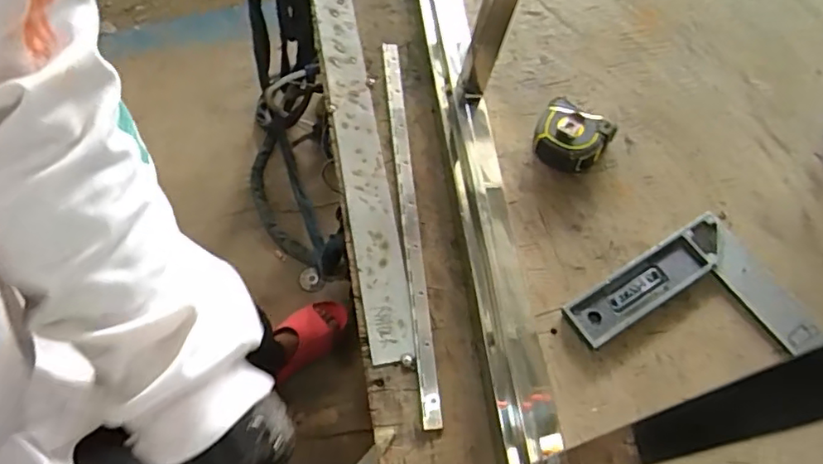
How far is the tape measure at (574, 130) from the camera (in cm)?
61.5
